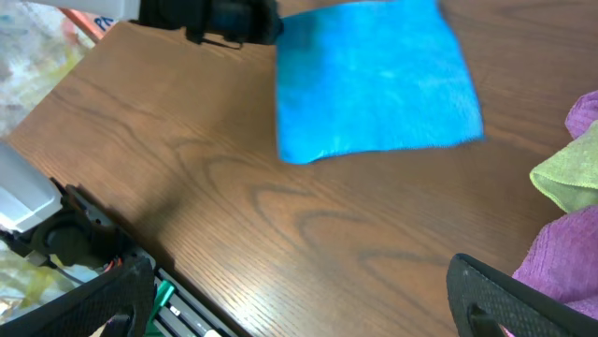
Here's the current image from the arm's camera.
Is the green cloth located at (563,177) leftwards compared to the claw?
nope
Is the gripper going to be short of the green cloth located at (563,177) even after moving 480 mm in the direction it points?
nope
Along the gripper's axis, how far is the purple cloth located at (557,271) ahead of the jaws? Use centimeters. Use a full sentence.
Measured along the approach axis, the fingertips are short of the purple cloth located at (557,271) by 17.3 cm.
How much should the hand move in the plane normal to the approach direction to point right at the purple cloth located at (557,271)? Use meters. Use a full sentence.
To line the gripper up with the purple cloth located at (557,271) in its own frame, it should move 0.274 m to the right and 0.159 m down.
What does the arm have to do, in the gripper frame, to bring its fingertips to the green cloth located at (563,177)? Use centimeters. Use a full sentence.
The hand-frame displacement from the fingertips to the green cloth located at (563,177) is 29.7 cm to the right, 7.8 cm down and 23.1 cm forward.
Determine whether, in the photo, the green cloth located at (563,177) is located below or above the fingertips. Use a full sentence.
The green cloth located at (563,177) appears above the fingertips in the photo.
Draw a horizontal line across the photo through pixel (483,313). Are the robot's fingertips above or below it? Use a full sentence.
In the photo, the robot's fingertips are above pixel (483,313).
